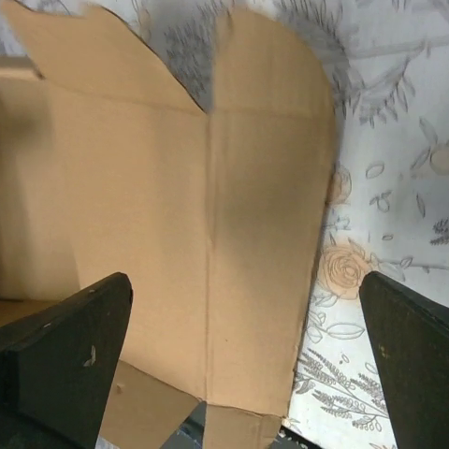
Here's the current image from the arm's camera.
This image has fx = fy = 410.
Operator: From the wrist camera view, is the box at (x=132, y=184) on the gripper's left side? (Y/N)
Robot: Y
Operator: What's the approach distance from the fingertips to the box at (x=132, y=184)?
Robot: approx. 7.2cm
